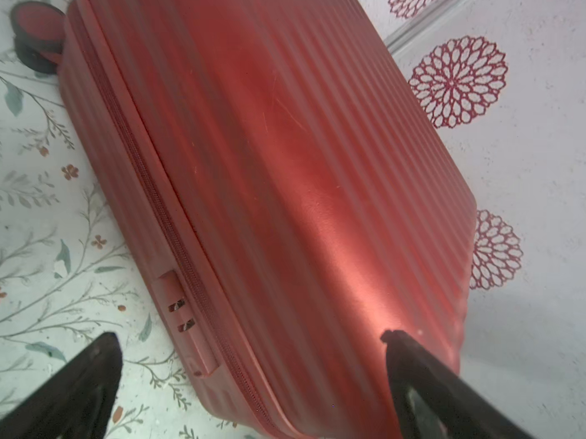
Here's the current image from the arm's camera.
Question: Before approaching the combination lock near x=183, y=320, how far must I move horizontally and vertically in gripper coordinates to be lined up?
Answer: left: 6.3 cm; down: 10.6 cm

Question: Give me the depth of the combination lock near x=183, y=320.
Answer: about 22.9 cm

